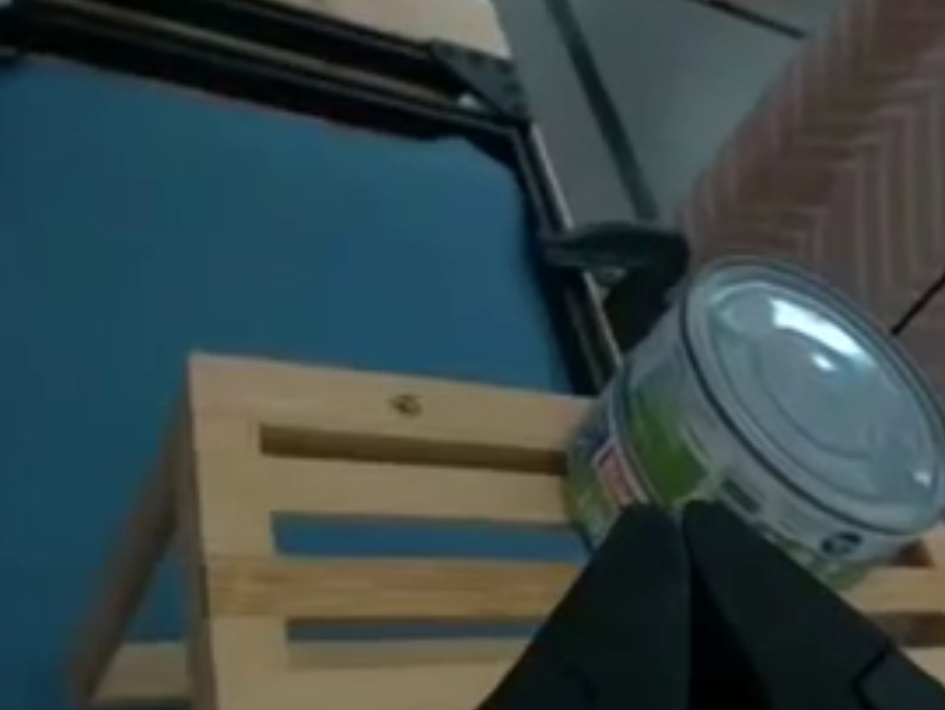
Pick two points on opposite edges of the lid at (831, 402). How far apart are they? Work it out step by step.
Physical size: about 8.4 cm
Edge pixels: (700, 271), (943, 514)
Size in the image = sqrt((943 - 700)^2 + (514 - 271)^2) = 344 px
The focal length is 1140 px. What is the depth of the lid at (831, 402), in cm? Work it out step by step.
Distance = focal length * physical size / size in the image = 1140 * 8.4 / 344 = 27.8 cm
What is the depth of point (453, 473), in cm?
29.1
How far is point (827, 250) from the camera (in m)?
1.746
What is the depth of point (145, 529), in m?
0.308
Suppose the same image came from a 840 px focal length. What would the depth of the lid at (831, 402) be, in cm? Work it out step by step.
Distance = focal length * physical size / size in the image = 840 * 8.4 / 344 = 20.5 cm
